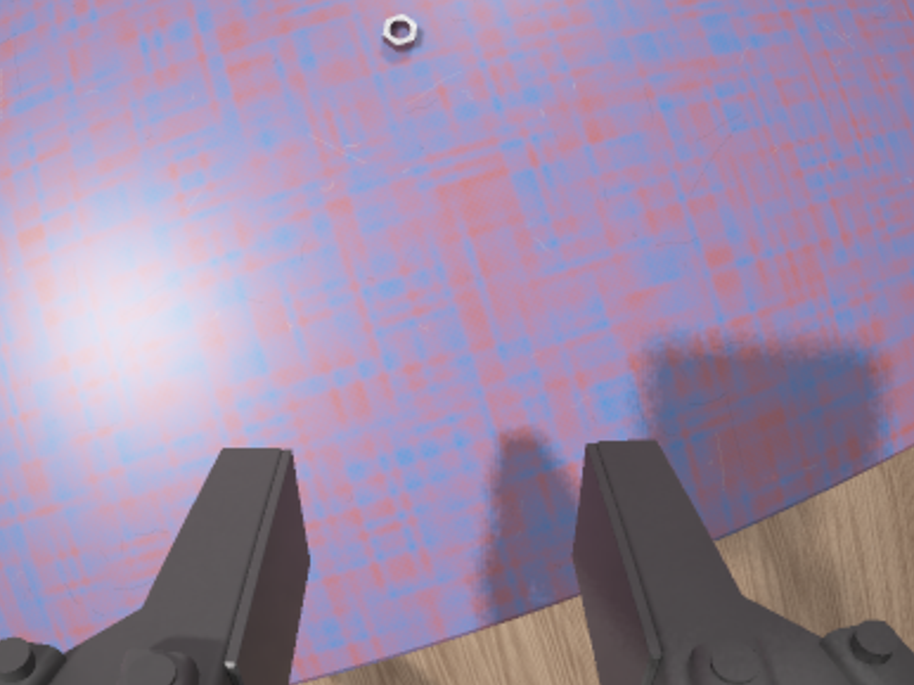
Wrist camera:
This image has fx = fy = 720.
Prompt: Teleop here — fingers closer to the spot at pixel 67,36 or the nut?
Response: nut

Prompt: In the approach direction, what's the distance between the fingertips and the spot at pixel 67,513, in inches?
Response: 3.1

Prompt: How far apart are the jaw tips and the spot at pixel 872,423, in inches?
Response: 7.6

